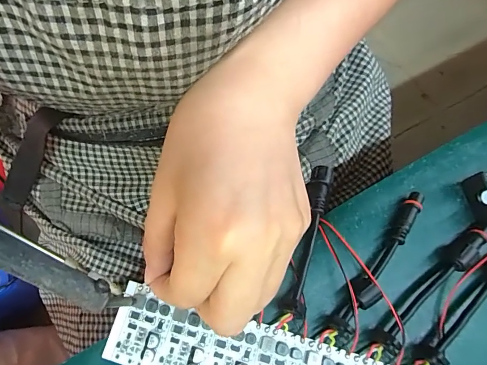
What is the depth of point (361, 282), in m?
0.19
